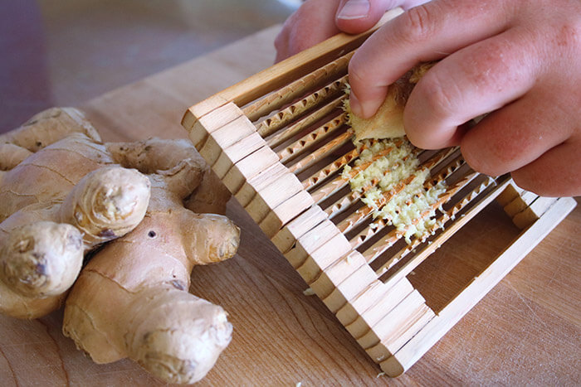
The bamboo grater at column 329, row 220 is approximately four inches in width.
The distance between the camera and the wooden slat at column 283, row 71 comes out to twelve inches.
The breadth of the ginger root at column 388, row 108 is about one inch.
